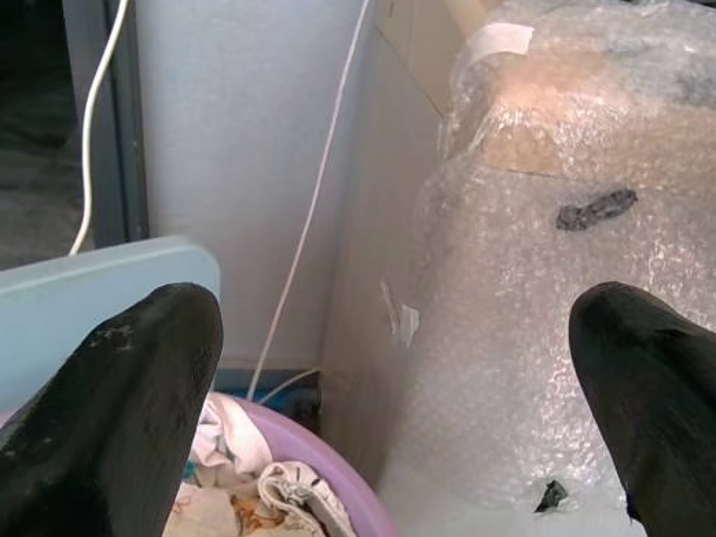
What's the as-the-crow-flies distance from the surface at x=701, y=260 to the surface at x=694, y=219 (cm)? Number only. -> 3.1
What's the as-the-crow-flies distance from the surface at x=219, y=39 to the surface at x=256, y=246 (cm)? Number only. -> 33.5
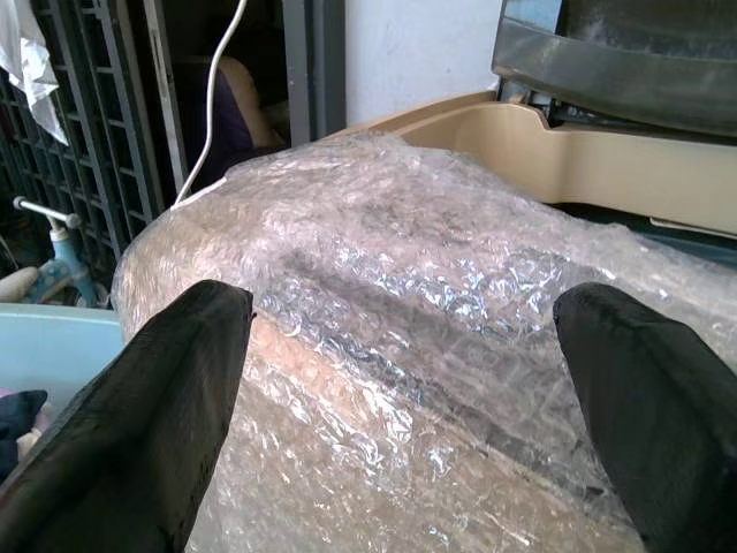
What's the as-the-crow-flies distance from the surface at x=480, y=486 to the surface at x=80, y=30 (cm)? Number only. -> 145.5
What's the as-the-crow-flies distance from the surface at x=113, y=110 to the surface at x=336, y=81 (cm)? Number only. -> 81.8
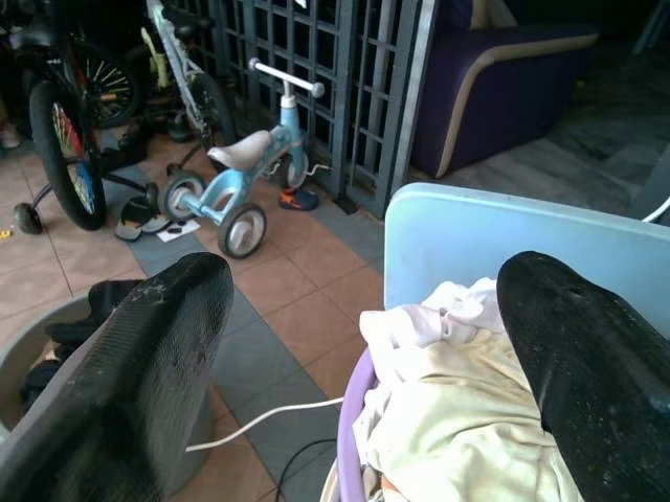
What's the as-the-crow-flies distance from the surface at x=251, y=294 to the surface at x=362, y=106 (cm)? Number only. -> 66.2
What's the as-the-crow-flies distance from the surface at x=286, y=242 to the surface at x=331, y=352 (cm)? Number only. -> 40.8
